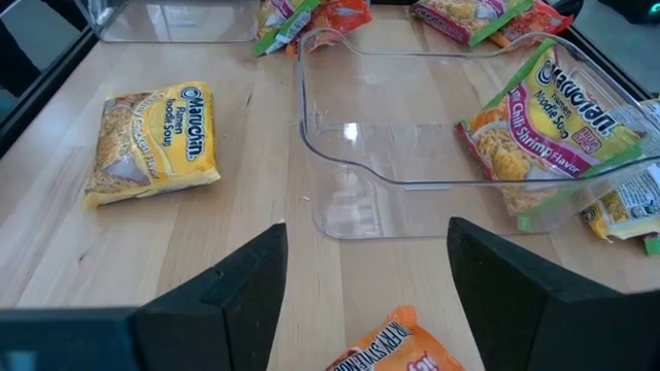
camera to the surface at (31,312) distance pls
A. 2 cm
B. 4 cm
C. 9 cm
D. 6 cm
B. 4 cm

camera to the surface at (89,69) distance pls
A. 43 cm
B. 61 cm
A. 43 cm

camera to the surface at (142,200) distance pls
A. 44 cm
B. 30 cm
B. 30 cm

